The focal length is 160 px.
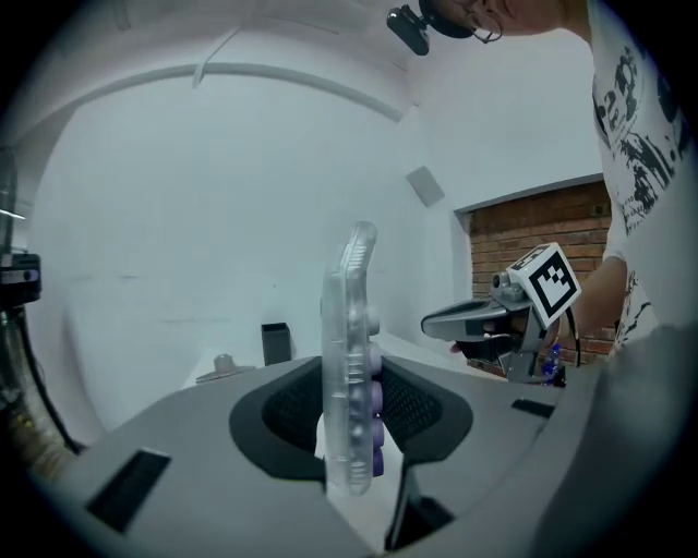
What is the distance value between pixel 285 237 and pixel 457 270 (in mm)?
950

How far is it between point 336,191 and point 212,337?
78.0 centimetres

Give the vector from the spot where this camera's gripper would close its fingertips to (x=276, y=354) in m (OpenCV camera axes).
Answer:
(-0.249, 0.199, 0.378)

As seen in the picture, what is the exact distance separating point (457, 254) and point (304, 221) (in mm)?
882

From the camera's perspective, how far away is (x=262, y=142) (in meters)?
0.538

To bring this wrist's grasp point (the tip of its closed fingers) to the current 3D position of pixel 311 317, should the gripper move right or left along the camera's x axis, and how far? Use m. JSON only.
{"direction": "left", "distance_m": 0.161}

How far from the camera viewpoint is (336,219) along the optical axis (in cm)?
69.8

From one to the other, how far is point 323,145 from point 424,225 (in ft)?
2.495

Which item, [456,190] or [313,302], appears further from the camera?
[456,190]

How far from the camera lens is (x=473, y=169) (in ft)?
2.399

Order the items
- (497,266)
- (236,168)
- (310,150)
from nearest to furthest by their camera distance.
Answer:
1. (236,168)
2. (310,150)
3. (497,266)

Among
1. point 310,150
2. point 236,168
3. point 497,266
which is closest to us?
point 236,168

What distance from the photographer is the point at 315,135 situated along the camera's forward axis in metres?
0.649

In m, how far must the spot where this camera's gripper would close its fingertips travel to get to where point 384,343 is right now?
0.646

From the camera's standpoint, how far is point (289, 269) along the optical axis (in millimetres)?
604

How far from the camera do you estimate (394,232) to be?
861mm

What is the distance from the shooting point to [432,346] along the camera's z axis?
101.3cm

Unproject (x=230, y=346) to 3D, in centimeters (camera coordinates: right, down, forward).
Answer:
(-43.0, 24.6, 49.6)

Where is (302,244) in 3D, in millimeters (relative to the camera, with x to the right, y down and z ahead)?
(-185, -133, 627)

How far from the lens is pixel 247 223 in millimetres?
529

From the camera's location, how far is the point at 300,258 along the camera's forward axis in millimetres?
623

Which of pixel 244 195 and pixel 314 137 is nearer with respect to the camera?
pixel 244 195

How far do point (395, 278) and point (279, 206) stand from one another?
648 millimetres

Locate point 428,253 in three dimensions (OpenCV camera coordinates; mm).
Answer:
(506, -162, 997)

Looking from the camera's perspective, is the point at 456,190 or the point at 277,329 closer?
the point at 277,329

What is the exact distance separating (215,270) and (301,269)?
1.033 feet

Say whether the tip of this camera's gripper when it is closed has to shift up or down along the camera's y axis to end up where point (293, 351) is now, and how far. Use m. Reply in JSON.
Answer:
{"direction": "down", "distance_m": 0.236}
